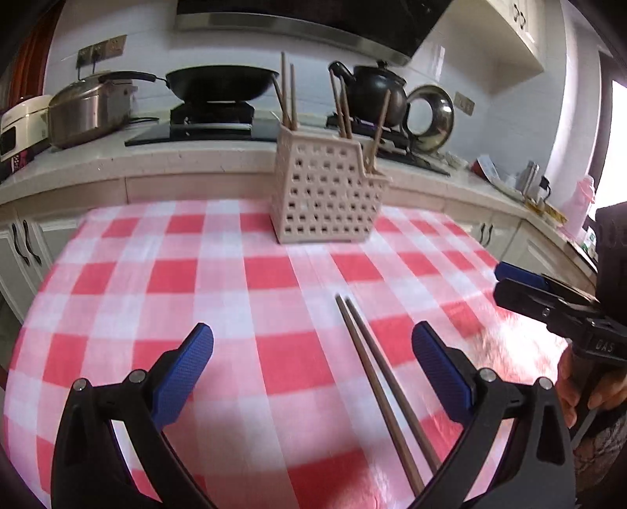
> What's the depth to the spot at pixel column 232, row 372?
0.169 m
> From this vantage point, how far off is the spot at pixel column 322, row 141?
0.248 m
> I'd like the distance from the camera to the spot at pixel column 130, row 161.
0.288 m
